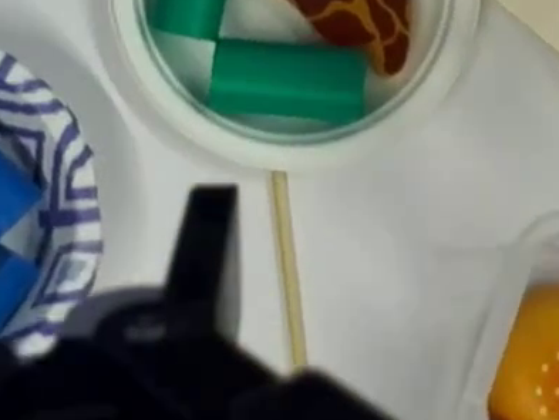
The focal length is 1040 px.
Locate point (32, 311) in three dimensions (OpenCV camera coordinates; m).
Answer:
(-0.093, 0.037, 0.404)

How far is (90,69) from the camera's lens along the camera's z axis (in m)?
0.429

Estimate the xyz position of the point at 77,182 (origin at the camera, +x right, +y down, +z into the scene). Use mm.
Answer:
(-77, -11, 402)

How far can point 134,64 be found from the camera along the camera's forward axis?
16.25 inches

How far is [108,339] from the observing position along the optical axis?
0.378 ft

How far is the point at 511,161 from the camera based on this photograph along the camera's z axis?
1.432 ft

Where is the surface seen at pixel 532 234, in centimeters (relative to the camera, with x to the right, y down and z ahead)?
(10.4, 1.0, 42.7)

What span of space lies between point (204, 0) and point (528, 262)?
0.166 m

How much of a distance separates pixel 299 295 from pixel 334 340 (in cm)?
2.5

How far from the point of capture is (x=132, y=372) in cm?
11.0

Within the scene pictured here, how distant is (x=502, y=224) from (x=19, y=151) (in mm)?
201

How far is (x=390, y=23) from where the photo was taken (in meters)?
0.416

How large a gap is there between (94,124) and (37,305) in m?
0.078

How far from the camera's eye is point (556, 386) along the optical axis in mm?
403

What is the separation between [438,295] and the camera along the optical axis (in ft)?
1.446

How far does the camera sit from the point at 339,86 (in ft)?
1.336
